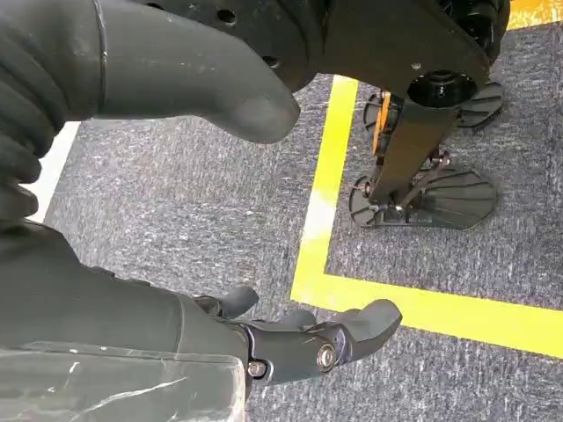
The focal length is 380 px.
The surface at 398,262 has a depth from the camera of 58 centimetres.
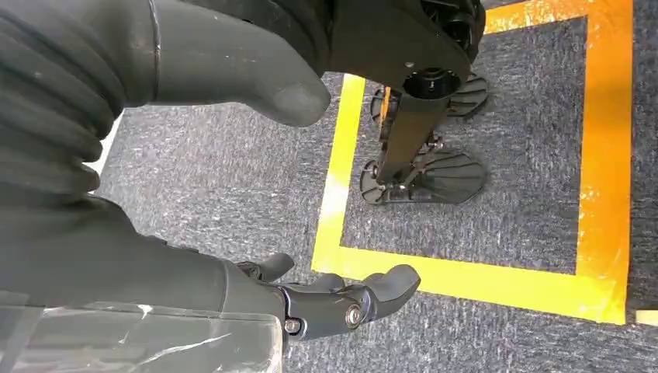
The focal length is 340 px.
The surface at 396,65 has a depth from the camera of 26 centimetres.
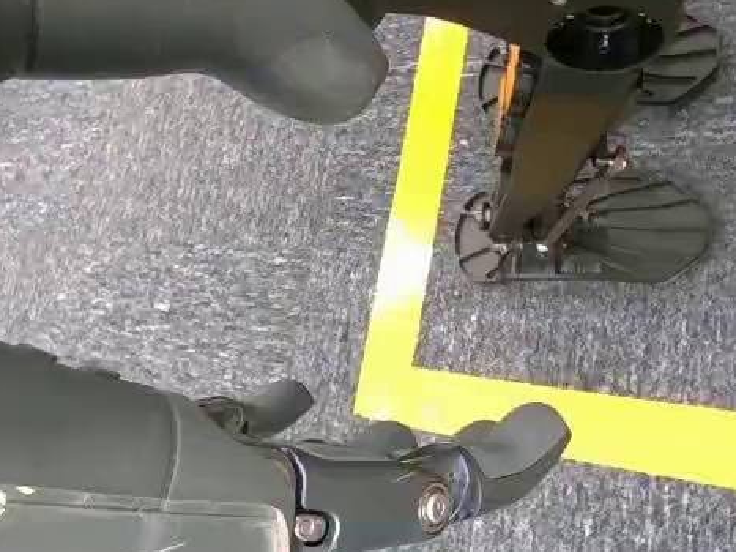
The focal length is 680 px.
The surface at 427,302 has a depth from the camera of 66 centimetres.
